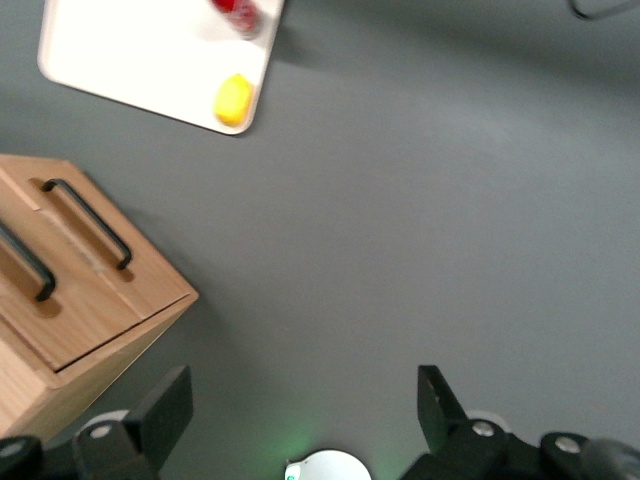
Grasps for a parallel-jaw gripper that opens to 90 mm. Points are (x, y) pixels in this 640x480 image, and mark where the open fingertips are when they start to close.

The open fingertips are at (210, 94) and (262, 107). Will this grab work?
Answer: Yes

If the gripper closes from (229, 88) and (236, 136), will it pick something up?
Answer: No

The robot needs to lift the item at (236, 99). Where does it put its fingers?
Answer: [[212, 95], [258, 113]]

